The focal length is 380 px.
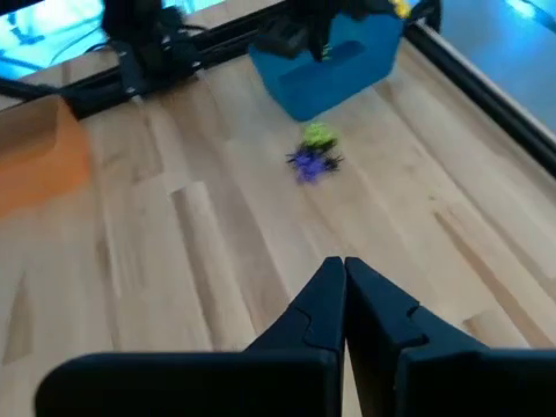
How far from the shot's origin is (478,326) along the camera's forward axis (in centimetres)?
32.8

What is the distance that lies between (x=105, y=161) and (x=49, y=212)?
9.8cm

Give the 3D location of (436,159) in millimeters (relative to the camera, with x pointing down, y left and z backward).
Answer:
(-59, -190, -436)

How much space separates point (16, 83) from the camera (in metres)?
0.558

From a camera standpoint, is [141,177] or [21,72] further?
[21,72]

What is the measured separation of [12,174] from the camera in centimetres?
48.8

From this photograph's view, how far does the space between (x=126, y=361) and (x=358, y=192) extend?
1.358ft

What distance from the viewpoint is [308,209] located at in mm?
437

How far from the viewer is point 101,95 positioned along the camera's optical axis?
60.9 centimetres

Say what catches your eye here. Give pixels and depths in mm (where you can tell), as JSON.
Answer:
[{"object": "orange tray", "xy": [9, 156]}, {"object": "teal tray", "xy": [328, 63], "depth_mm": 492}]

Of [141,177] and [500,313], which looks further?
[141,177]

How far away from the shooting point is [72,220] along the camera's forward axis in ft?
1.659

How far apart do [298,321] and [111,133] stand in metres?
0.589

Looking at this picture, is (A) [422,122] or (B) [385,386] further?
(A) [422,122]

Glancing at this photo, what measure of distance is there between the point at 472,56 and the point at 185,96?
1694mm

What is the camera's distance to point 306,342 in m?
0.060

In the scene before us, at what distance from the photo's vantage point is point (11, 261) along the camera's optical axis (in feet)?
1.607

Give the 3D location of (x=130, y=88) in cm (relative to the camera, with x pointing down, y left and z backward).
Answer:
(-18.4, 22.4, -59.6)
